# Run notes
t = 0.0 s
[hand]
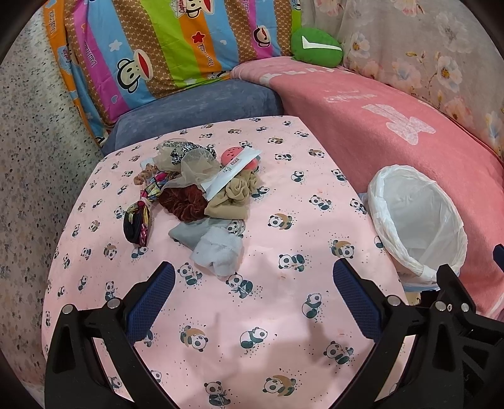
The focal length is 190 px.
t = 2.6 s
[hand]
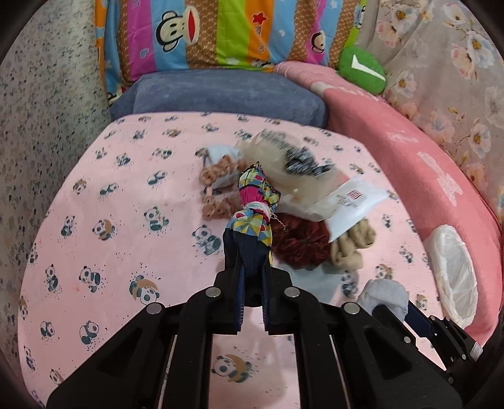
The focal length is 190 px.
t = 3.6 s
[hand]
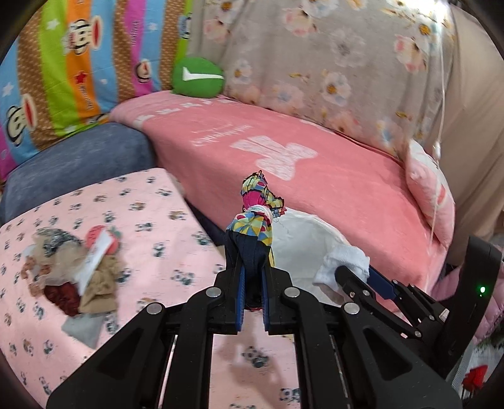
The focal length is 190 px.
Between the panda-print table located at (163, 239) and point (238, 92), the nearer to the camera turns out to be the panda-print table located at (163, 239).
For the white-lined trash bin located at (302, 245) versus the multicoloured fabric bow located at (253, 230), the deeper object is the white-lined trash bin.
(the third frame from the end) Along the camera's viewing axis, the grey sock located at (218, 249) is 23 cm out.
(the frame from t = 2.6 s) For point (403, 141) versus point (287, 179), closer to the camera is point (287, 179).
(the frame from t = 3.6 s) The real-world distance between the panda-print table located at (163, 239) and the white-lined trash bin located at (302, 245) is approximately 33 cm.
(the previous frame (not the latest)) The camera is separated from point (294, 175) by 21 cm.
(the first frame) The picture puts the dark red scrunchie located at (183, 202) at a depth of 29 cm.
